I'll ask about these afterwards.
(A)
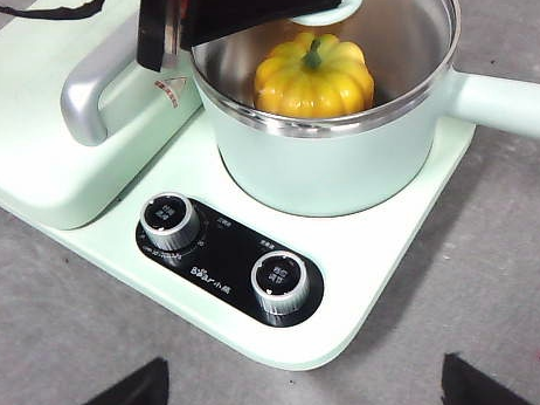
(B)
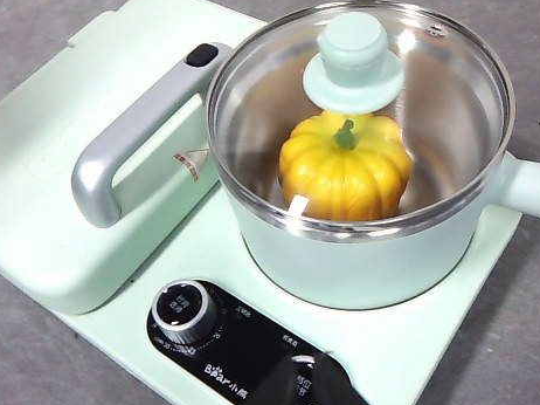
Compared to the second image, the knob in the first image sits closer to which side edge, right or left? Right.
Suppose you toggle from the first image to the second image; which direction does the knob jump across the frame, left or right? Left.
